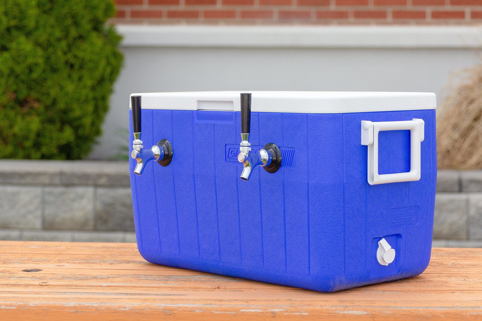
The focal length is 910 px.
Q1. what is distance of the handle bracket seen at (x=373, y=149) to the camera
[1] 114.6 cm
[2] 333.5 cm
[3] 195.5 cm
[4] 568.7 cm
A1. [3] 195.5 cm

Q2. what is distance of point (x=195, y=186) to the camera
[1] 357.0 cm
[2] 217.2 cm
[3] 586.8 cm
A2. [2] 217.2 cm

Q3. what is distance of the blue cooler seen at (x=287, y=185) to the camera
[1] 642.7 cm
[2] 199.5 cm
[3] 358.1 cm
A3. [2] 199.5 cm

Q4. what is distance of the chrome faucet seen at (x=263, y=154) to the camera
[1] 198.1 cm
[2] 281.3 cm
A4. [1] 198.1 cm

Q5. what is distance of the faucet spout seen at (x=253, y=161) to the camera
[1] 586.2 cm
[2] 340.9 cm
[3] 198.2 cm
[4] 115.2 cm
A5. [3] 198.2 cm

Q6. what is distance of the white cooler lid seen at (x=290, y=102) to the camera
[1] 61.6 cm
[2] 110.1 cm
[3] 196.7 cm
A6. [3] 196.7 cm

